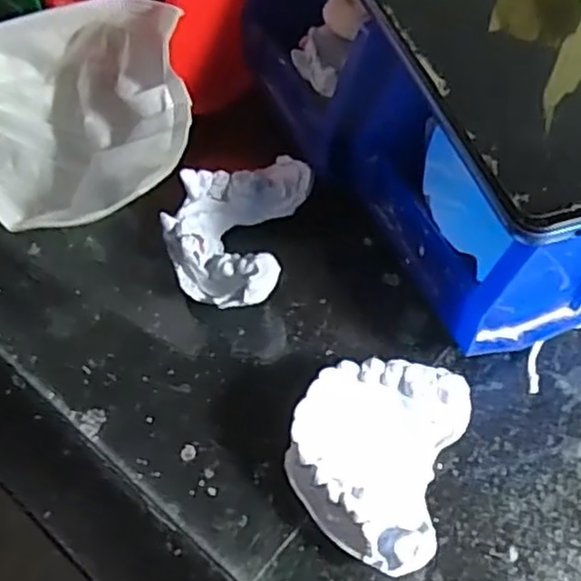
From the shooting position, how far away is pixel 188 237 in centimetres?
29.1

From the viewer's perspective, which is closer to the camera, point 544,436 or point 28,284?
point 544,436

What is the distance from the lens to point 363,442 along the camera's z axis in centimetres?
24.2

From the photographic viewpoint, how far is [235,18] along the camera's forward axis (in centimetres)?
33.4

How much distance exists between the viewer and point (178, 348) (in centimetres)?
28.9

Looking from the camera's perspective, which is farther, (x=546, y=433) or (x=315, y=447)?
(x=546, y=433)

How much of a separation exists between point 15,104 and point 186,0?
0.361 feet

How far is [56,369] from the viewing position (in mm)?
285

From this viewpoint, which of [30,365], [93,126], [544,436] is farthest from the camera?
[93,126]

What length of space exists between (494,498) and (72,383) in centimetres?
16.9

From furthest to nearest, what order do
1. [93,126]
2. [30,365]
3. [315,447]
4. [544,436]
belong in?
[93,126]
[30,365]
[544,436]
[315,447]

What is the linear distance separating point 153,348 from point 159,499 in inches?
2.54

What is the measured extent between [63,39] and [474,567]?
0.295 m

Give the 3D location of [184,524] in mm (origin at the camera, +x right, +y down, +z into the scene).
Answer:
(-38, 84, 247)

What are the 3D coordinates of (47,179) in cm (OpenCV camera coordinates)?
(-12.0, -5.5, 34.0)

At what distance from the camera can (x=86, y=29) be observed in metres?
0.329

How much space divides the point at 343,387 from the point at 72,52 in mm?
217

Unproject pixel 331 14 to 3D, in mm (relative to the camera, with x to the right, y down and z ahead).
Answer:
(18, -124, 311)

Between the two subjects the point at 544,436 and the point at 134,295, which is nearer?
the point at 544,436

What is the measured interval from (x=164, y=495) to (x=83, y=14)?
0.743ft

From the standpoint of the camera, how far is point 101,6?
12.85 inches

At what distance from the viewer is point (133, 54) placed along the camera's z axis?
0.308 metres

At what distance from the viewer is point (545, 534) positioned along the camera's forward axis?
242 millimetres
